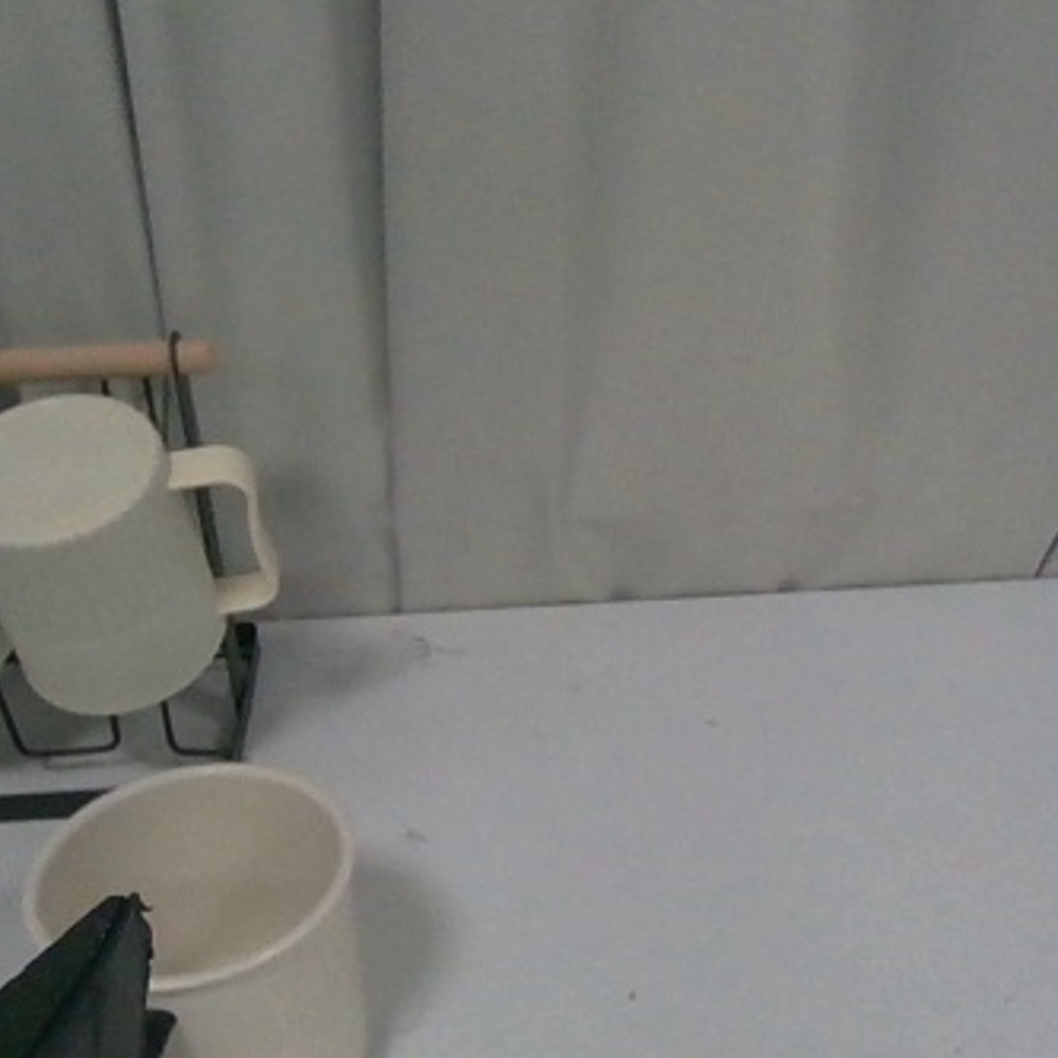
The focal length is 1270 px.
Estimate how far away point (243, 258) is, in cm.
52.1
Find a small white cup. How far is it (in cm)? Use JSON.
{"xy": [68, 506], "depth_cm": 42.1}
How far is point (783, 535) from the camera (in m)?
0.639
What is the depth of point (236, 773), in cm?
39.9
